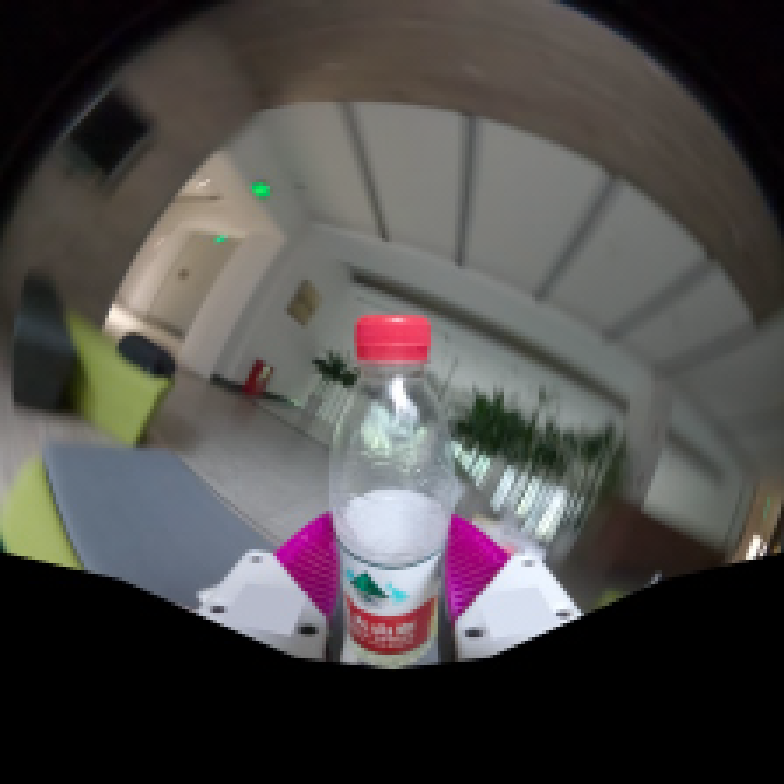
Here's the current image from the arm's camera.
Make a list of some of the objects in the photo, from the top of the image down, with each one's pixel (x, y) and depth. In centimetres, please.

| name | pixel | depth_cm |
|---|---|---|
| green exit sign | [260, 190] | 308.9 |
| framed wall picture | [306, 302] | 537.6 |
| red fire extinguisher box | [257, 379] | 477.4 |

